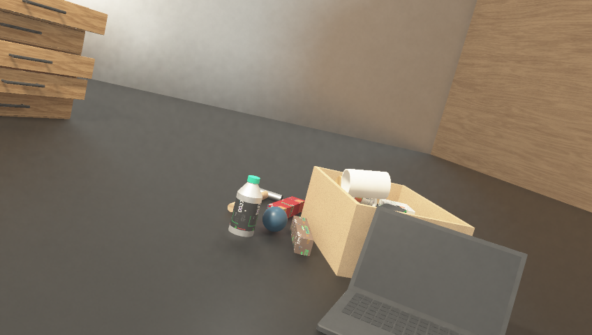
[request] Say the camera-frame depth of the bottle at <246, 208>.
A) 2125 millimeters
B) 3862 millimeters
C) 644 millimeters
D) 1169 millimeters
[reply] D) 1169 millimeters
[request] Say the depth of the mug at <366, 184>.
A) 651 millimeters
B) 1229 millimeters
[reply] B) 1229 millimeters
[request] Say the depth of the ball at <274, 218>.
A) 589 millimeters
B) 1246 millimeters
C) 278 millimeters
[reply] B) 1246 millimeters
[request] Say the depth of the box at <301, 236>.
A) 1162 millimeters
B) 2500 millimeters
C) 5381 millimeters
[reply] A) 1162 millimeters
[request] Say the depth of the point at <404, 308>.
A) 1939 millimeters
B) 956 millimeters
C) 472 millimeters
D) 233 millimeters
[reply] B) 956 millimeters
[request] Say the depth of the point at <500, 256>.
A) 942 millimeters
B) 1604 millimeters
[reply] A) 942 millimeters
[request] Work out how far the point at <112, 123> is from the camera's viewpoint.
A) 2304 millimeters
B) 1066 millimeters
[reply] A) 2304 millimeters
